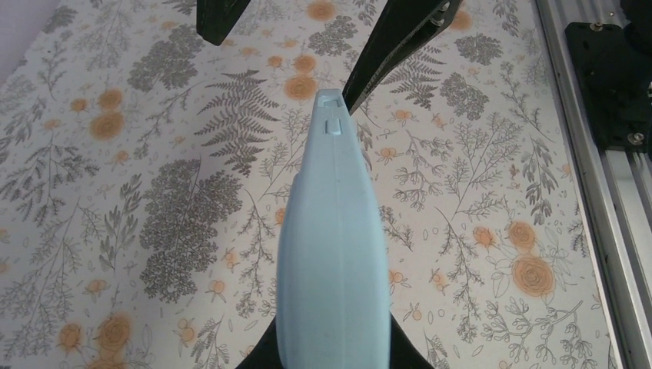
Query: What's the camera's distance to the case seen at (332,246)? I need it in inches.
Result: approx. 2.4 inches
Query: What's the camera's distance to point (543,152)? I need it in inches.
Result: approx. 14.9 inches
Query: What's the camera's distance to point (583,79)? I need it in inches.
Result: approx. 16.3 inches
